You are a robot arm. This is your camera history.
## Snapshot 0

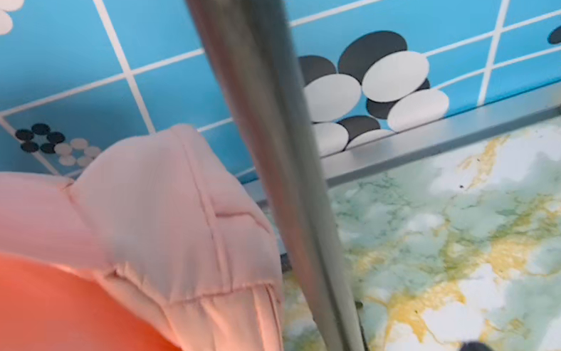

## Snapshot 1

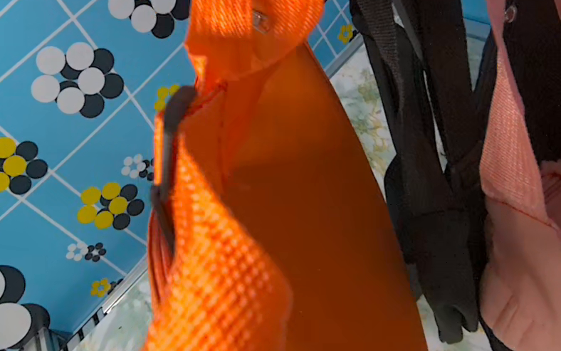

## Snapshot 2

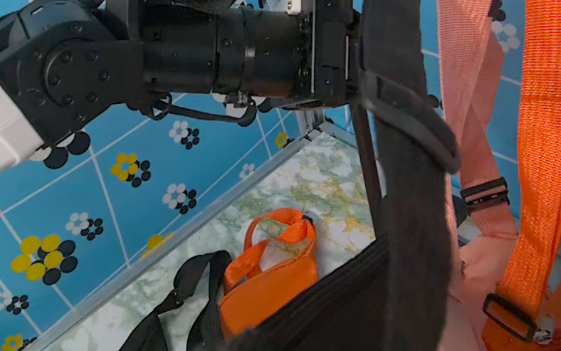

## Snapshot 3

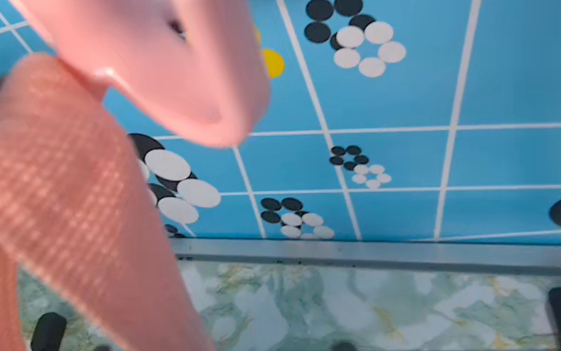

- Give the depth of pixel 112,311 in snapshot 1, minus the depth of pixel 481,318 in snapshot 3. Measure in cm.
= 18.1
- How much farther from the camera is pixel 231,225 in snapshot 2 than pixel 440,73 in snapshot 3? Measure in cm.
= 38.6
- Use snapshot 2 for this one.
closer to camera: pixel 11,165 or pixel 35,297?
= pixel 11,165
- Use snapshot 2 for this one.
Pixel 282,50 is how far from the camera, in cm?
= 31.3
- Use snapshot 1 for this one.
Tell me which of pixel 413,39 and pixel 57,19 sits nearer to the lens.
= pixel 413,39
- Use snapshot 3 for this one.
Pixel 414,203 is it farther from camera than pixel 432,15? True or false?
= true
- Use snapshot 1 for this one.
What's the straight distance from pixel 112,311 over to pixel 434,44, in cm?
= 58.4
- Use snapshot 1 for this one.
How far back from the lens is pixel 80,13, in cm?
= 56.2
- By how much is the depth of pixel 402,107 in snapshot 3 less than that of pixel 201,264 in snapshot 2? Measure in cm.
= 29.2
